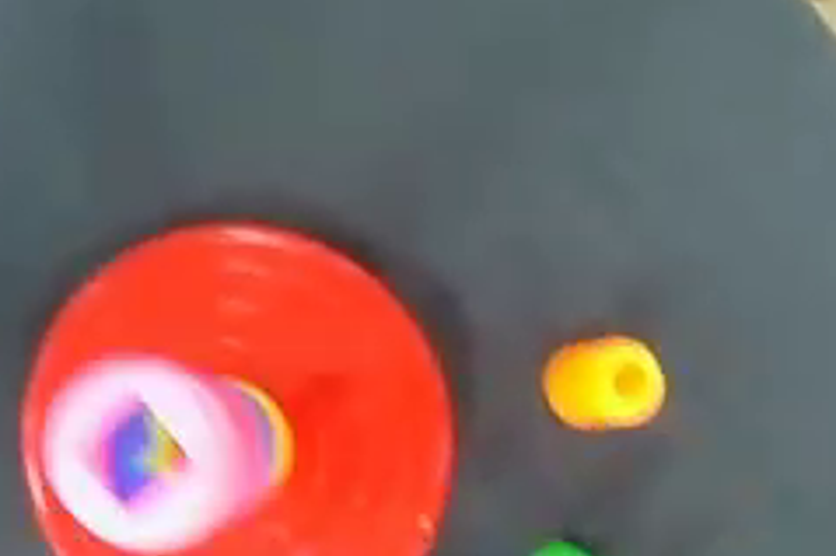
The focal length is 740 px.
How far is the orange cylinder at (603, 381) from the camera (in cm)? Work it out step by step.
Real size ~ 3.3 cm
Edges: (603, 340), (603, 428)
Size in pixels = 428 - 340 = 88 px
Distance from the camera = focal length * real size / size in pixels = 740 * 3.3 / 88 = 27.8 cm
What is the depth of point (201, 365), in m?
0.265
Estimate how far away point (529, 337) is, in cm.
31.2
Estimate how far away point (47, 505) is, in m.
0.252
